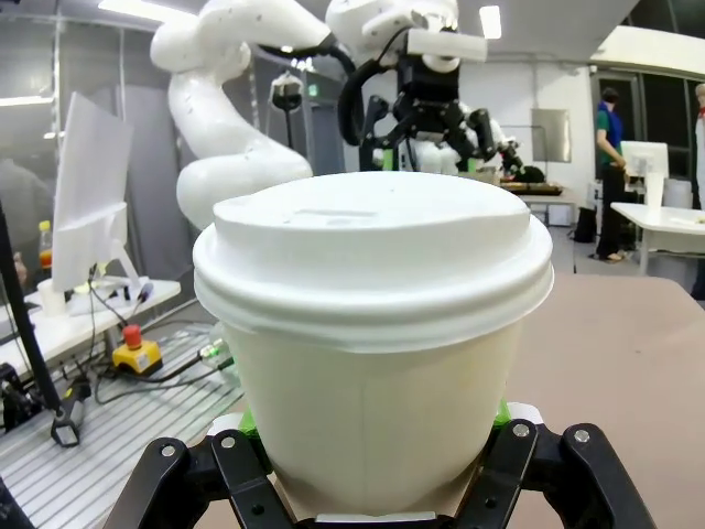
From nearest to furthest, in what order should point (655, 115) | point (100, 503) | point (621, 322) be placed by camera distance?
point (100, 503) → point (621, 322) → point (655, 115)

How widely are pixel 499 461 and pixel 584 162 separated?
6.422 meters

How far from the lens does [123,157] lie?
1015 millimetres

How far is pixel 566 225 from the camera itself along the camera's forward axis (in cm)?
504.5

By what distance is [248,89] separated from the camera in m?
4.074

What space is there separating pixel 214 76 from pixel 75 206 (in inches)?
14.61

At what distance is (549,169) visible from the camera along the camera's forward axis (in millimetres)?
5433

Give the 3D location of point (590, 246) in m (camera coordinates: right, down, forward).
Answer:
(2.754, -0.330, 4.076)

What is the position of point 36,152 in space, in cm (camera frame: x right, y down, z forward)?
(-219.8, -85.1, 207.5)

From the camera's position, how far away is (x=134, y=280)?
926mm

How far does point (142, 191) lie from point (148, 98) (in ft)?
2.818

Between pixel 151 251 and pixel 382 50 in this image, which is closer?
pixel 382 50

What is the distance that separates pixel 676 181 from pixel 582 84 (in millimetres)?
2505

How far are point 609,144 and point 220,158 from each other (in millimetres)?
3919

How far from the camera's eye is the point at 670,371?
0.342m

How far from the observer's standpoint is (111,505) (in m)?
0.391

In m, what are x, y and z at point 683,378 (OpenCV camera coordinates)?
(0.365, 0.114, 0.323)

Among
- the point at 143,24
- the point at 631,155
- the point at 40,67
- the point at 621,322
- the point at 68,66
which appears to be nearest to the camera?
the point at 621,322

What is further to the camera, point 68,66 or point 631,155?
point 631,155

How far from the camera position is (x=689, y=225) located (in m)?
1.117

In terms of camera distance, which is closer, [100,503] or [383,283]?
[383,283]

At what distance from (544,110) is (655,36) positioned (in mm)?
2345

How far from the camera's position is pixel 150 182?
129.54 inches
